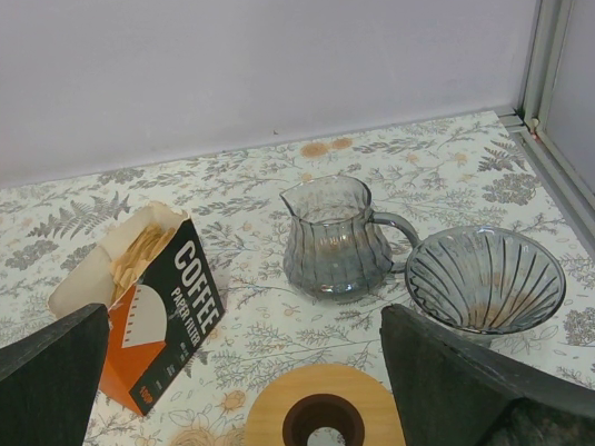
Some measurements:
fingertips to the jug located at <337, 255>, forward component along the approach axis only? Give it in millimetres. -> 203 mm.
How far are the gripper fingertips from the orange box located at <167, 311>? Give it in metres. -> 0.275 m.
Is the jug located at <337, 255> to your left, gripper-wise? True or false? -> False.
